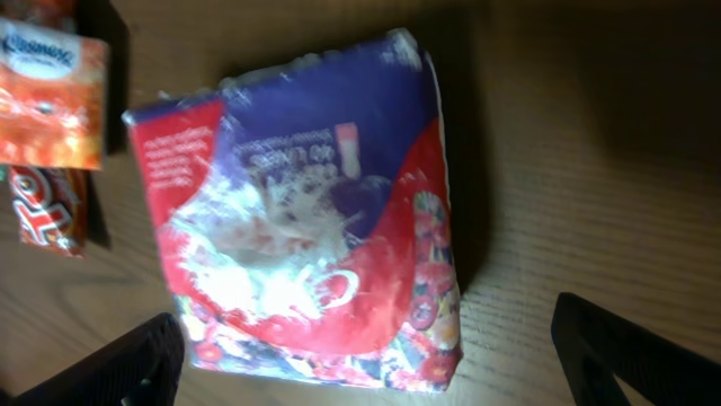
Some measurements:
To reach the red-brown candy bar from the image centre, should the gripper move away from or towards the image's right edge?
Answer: Away from
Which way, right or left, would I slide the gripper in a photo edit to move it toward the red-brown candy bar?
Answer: Left
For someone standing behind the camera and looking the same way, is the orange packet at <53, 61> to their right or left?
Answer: Left
